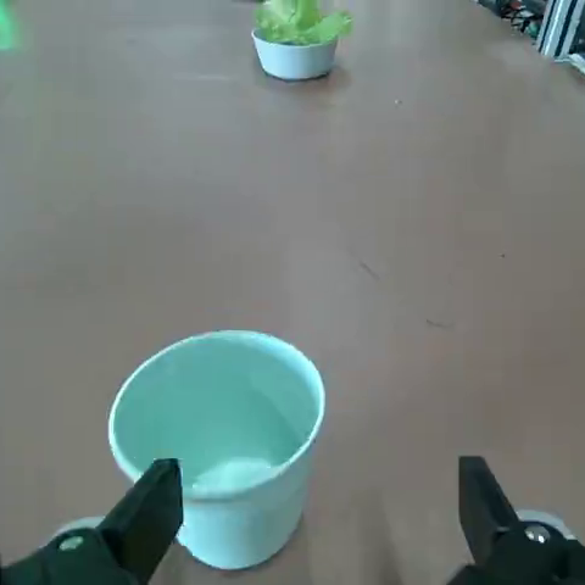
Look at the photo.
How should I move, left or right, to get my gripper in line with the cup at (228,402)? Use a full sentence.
With the gripper as reference, the cup at (228,402) sits to the left.
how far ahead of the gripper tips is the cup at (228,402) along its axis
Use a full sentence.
Ignoring sideways offset, the cup at (228,402) is ahead of the fingertips along the gripper's axis by 61 millimetres.
